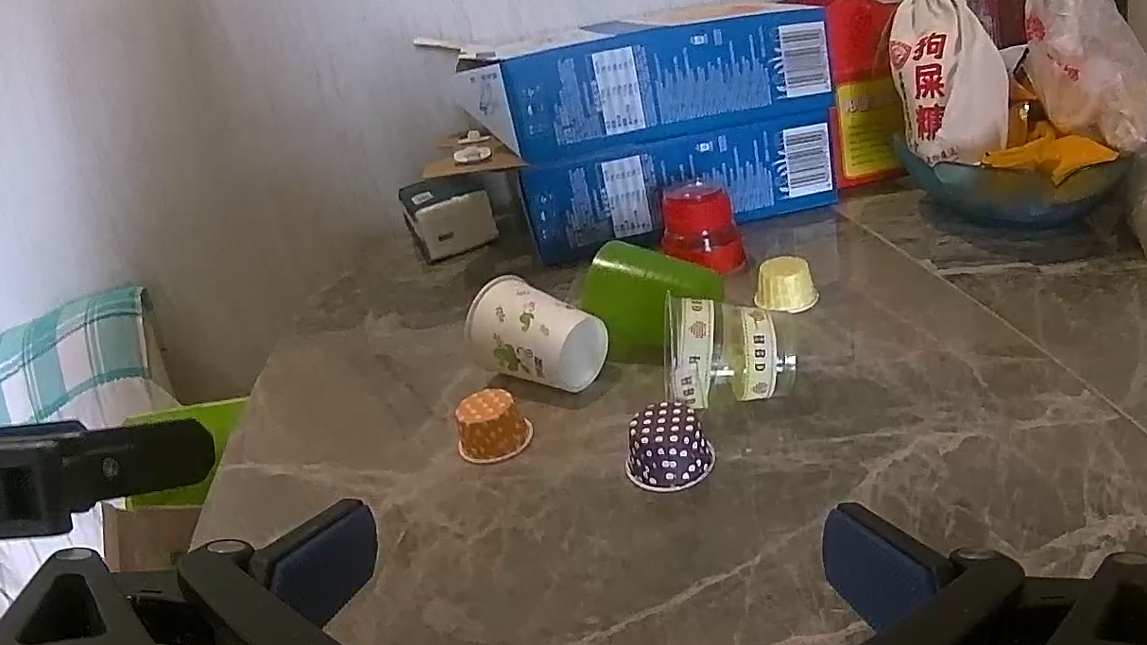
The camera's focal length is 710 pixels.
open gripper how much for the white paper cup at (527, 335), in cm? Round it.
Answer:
Around 6 centimetres across.
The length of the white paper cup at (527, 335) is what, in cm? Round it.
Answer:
10 centimetres or so.
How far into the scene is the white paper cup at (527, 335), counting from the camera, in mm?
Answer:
Depth: 462 millimetres.
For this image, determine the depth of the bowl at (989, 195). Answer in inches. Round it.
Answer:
20 inches.
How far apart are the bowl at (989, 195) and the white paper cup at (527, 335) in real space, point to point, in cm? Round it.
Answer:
Just about 40 centimetres.
